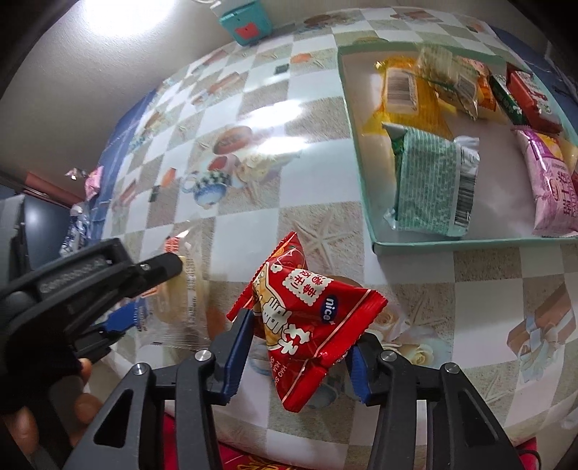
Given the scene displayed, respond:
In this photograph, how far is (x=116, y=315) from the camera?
131 millimetres

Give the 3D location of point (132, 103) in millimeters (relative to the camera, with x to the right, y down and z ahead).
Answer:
(-504, -474, 437)

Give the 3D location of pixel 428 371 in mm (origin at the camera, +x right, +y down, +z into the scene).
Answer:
(54, 47, 68)

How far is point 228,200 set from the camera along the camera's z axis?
19.9cm

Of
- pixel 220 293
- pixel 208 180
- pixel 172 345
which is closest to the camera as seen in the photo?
pixel 172 345

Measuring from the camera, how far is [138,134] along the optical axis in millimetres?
344

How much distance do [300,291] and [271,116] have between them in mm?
197

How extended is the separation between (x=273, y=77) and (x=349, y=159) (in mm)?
177

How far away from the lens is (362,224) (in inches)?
5.98

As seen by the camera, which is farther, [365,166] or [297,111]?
[297,111]

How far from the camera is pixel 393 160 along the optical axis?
14.8 centimetres

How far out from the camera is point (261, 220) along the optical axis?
0.596ft

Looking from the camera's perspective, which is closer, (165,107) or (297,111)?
(297,111)

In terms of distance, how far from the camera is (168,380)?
0.210 ft

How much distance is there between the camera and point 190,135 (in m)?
0.253

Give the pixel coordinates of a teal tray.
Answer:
[361,152]

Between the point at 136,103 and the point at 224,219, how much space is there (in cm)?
65.8

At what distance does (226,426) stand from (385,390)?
0.553ft

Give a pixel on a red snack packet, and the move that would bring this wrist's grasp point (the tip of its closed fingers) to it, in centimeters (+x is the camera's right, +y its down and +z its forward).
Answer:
(307, 307), offset (0.5, -1.3, -3.3)
